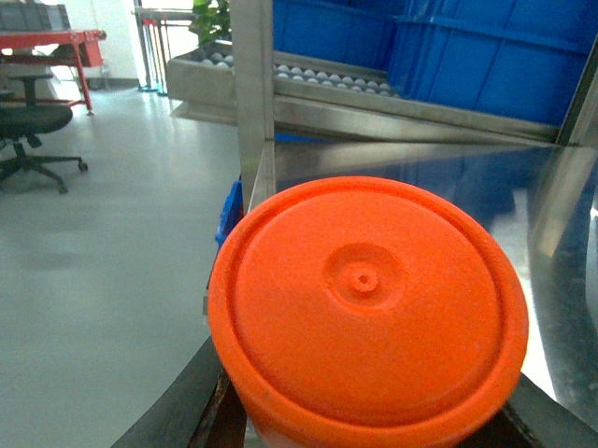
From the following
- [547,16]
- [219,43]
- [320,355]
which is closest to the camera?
[320,355]

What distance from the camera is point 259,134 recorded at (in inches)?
27.22

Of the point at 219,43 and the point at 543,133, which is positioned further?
the point at 219,43

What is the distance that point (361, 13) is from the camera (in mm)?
1073

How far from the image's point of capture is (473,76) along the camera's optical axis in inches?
29.41

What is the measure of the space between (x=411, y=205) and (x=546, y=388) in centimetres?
25.3

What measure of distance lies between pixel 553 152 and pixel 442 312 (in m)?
0.779

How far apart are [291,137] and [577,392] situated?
610 mm

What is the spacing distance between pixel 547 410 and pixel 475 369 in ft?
0.057

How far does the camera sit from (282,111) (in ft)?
2.240

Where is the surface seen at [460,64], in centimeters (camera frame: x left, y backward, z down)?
(-30.1, -73.7, -33.0)

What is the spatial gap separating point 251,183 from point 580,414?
61.3cm

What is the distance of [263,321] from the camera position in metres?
0.063

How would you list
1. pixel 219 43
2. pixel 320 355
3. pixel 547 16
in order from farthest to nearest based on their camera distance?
pixel 219 43, pixel 547 16, pixel 320 355

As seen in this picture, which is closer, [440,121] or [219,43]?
[440,121]

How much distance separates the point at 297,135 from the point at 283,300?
0.705 m

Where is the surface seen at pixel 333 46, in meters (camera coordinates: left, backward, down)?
(-0.078, -1.137, -0.565)

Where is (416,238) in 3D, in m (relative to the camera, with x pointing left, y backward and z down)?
(-0.019, -0.066, 0.001)

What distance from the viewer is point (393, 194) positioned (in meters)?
0.070

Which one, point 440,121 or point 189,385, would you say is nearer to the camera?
point 189,385

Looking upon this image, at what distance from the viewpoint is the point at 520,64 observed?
2.399 ft

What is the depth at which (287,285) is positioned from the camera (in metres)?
0.064

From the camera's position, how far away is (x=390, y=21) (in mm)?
1081
